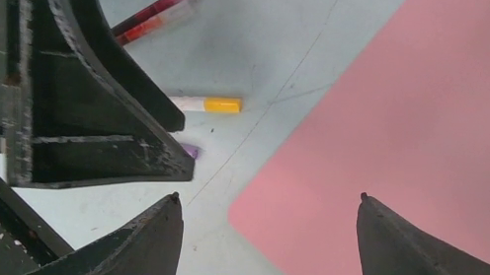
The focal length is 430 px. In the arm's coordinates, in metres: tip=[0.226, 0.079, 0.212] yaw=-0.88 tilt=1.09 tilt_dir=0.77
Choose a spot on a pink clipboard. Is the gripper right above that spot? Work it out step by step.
Pink clipboard: at (465, 125)
Where the gripper would land: (304, 222)
Offset right in the picture ≈ 0.132 m
Offset up in the picture ≈ 0.076 m
Picture right, in the arm's axes = (cos(yaw), sin(yaw)) = (cos(-0.88), sin(-0.88)) = (0.637, -0.771)
Picture up, in the arm's axes = (-sin(yaw), cos(yaw)) = (0.771, 0.637)
Move = offset right × picture right + offset up × picture up = 0.132 × (0.637, -0.771) + 0.076 × (0.771, 0.637) = (0.143, -0.053) m
Target = tip + move = (0.226, 0.079) + (0.143, -0.053) = (0.369, 0.026) m
Length of the move = √(0.143² + (-0.053)²) = 0.153 m
Lined up (within 0.02 m)? 0.153 ≥ 0.02, so no
